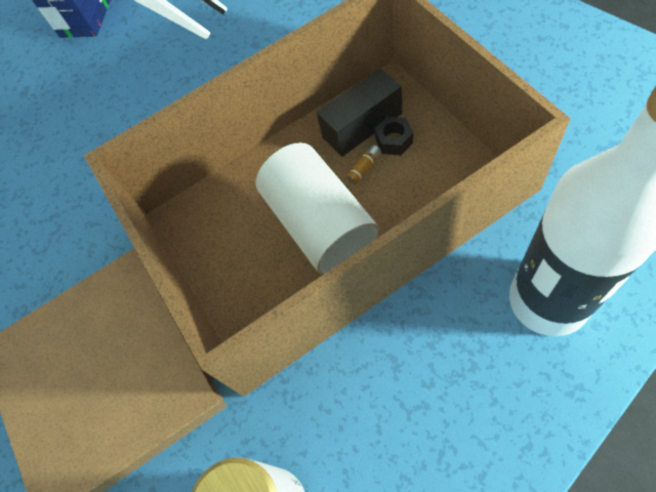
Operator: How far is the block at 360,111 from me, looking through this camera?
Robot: 59.6cm
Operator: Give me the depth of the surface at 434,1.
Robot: 72.3cm
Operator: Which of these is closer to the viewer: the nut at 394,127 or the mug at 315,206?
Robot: The mug
